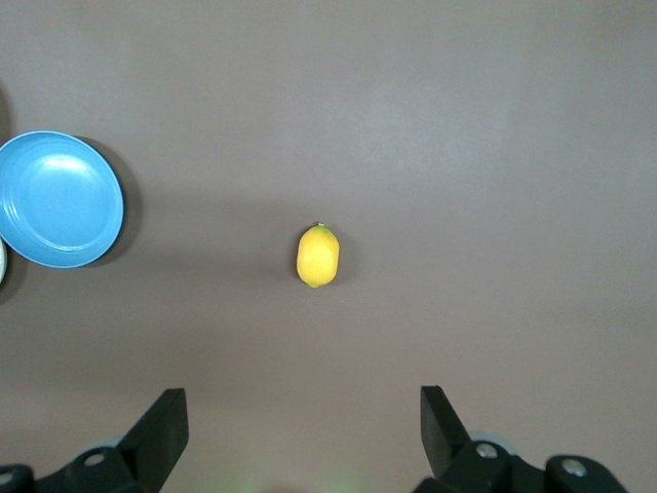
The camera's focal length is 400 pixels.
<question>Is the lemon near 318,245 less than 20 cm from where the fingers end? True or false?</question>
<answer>False.</answer>
